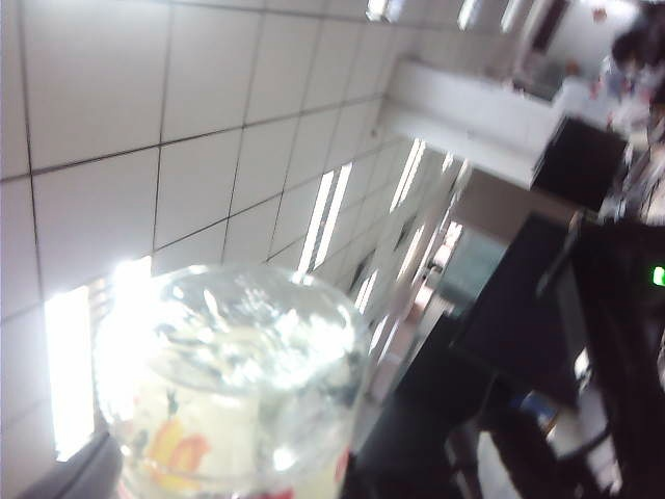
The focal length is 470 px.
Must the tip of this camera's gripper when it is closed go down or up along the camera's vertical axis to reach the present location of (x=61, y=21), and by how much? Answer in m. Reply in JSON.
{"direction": "up", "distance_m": 0.747}

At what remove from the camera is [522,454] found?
0.880 ft

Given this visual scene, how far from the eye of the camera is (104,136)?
1784 millimetres

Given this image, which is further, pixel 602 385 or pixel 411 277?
pixel 411 277

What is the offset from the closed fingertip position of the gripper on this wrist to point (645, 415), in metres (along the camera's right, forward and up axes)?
(0.193, 0.190, -0.061)

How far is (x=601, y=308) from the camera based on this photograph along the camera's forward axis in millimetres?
349

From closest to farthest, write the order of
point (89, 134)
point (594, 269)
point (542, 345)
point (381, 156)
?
point (594, 269), point (542, 345), point (89, 134), point (381, 156)

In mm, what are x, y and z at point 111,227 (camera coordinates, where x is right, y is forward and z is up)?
(-998, 2058, 102)

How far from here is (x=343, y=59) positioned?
2.95m

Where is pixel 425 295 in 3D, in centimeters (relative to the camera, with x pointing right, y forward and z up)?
(104.9, 587.7, -56.3)

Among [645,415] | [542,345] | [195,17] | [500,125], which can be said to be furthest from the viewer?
[500,125]

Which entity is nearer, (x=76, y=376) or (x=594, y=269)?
(x=594, y=269)

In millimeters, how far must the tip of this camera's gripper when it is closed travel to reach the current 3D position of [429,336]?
1529

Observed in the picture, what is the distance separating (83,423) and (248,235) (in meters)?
1.37

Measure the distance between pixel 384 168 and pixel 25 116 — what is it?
323.1 centimetres

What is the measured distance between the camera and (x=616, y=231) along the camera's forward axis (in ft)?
1.31

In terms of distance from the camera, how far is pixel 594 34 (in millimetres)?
4948

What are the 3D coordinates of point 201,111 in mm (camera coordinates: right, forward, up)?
(-644, 2170, 637)

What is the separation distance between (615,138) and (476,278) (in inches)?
112.74

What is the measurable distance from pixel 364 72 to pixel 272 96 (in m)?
0.95

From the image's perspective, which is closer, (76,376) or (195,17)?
(195,17)

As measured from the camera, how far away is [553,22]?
5117 millimetres

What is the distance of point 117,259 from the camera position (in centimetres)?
218.0

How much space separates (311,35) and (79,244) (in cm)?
159.2

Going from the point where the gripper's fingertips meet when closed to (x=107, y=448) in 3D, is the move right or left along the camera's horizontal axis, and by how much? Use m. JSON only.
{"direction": "left", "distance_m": 0.033}

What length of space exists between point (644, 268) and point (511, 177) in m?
3.33

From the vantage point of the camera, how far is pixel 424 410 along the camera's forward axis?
1.31 m
